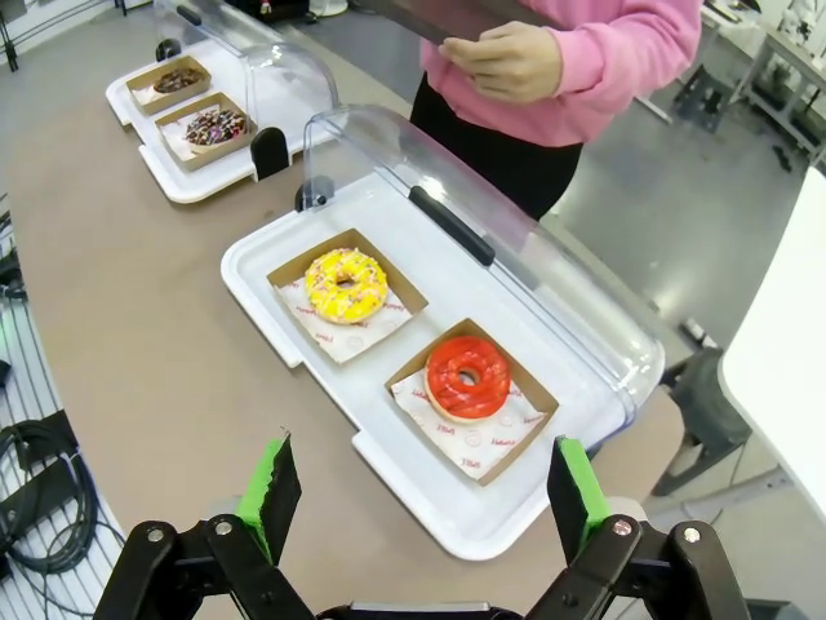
Which is safer from a crop that removes the top part of the photo, the red donut located at 462,401 or the yellow donut located at 340,304? the red donut
Sweeping upward from the bottom border of the picture, would the yellow donut located at 340,304 be reached before the red donut located at 462,401? no
